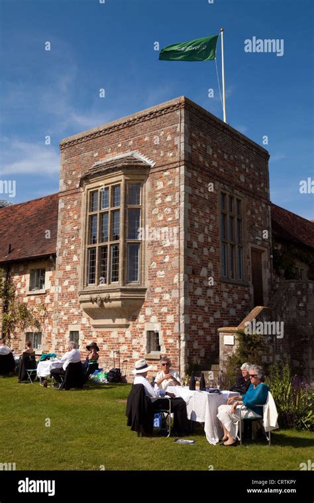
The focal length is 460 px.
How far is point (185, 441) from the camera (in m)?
7.871
